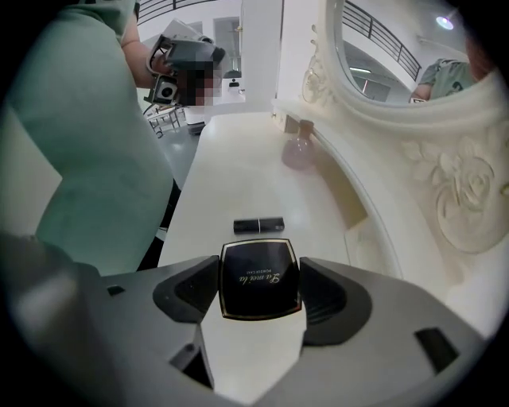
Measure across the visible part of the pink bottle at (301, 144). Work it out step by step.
Actual span ≈ 5.9 cm
Edge pixels: (285, 144), (312, 144)
Apparent span = 312 − 285 = 27 px
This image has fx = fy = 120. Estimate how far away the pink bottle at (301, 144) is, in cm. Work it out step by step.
Distance from the camera = focal length × actual span / apparent span = 120 × 5.9 / 27 = 26.2 cm
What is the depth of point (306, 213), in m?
0.203
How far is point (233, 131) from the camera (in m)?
0.411
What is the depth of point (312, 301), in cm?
7.1
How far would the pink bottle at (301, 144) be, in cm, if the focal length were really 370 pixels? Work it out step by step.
Distance from the camera = focal length × actual span / apparent span = 370 × 5.9 / 27 = 80.9 cm
